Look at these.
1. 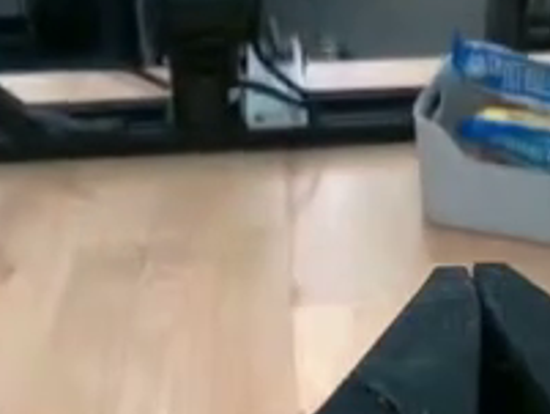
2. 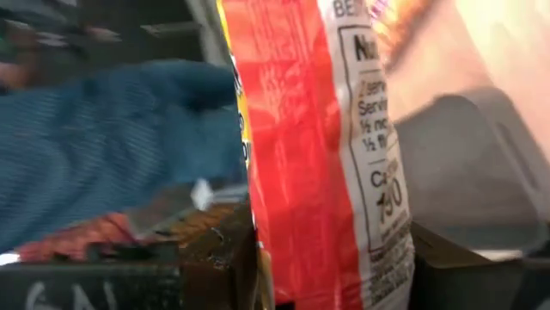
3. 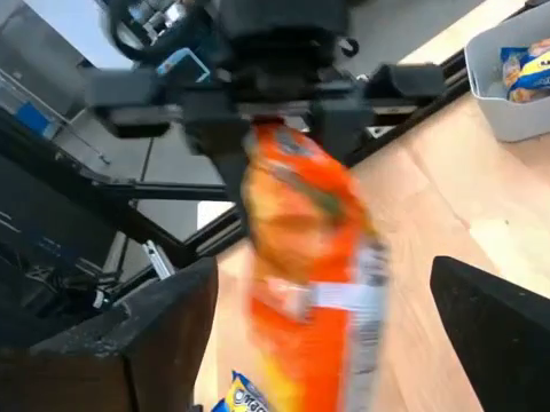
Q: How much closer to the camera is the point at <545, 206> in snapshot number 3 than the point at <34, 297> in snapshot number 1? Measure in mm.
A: 197
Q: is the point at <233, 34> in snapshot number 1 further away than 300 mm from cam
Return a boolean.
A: True
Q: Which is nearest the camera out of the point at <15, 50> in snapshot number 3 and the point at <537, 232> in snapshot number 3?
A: point at <537, 232> in snapshot number 3
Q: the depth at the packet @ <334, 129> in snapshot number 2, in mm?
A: 61
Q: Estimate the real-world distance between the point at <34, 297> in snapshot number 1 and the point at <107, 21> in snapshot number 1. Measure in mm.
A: 2457
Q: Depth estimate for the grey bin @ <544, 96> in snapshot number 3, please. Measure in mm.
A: 377
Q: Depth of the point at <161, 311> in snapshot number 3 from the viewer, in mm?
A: 71
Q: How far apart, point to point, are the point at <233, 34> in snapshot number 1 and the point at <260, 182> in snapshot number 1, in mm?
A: 114
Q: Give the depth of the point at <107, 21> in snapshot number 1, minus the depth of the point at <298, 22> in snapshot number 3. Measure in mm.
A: 2752
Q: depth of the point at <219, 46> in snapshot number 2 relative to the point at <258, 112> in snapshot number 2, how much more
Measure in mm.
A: 2272
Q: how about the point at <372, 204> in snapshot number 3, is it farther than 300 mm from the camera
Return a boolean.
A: True
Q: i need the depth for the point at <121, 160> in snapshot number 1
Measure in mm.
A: 721
